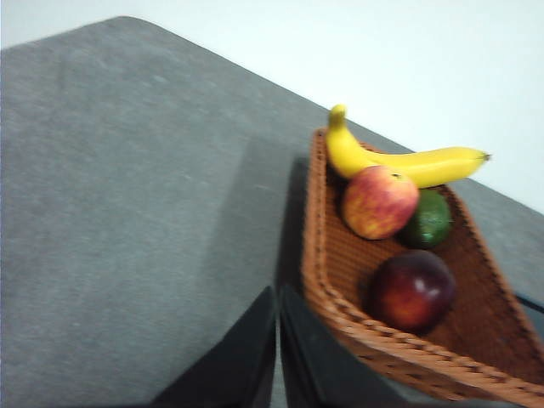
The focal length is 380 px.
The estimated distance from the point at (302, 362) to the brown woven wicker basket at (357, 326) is 5.9 inches.
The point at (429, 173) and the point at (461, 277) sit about 4.6 inches from each other.
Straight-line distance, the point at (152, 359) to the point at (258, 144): 12.3 inches.
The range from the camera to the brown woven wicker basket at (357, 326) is 8.7 inches.
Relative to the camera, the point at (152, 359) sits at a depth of 8.6 inches.
